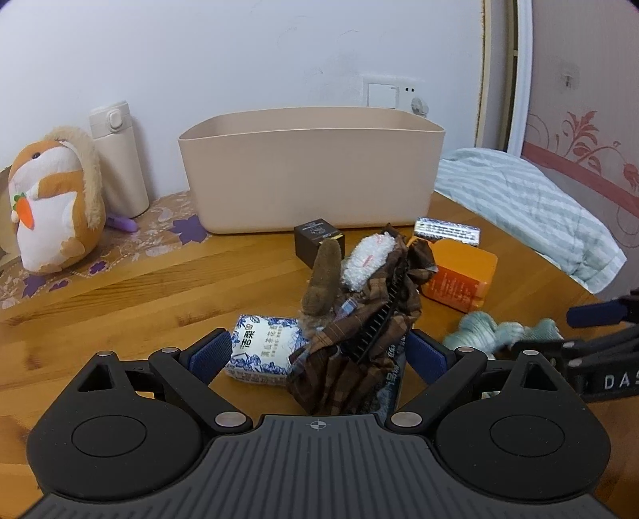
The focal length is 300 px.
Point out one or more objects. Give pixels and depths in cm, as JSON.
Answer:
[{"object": "wooden table", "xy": [159, 288], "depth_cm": 25.9}, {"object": "brown plaid hair accessory", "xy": [359, 319], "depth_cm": 13.3}]

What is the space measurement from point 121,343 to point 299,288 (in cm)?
16.3

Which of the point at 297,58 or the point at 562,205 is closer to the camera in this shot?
the point at 562,205

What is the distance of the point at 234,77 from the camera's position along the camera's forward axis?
403mm

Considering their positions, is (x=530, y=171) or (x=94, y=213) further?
(x=530, y=171)

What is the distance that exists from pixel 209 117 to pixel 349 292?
41.7cm

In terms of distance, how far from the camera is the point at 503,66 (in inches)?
22.86

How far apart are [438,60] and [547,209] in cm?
42.5

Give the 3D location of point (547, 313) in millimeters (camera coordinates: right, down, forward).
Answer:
(215, 48, 218)

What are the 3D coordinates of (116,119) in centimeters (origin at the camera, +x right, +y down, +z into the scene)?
(-27.2, -19.1, 29.8)

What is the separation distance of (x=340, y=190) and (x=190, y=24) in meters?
0.368

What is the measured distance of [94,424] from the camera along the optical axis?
4.7 centimetres

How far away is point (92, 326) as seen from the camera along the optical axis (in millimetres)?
213

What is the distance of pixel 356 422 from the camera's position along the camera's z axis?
2.38 inches

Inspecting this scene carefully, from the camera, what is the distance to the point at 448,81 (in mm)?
573

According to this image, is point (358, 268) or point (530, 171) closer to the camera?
point (358, 268)

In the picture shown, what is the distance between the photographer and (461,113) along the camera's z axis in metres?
0.639

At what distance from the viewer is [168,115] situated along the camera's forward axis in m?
0.389
